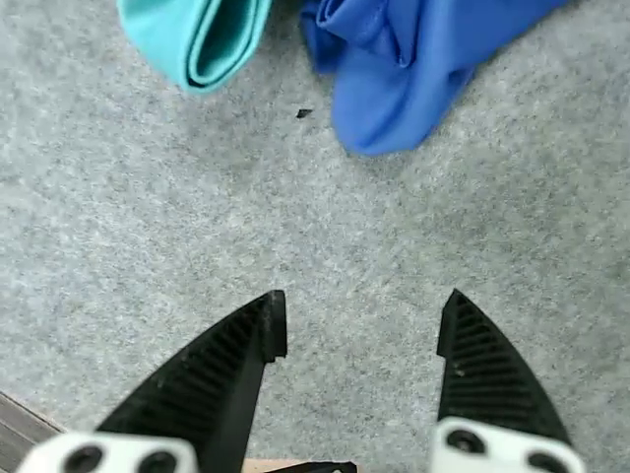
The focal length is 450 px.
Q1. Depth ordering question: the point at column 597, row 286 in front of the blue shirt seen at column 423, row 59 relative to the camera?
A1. no

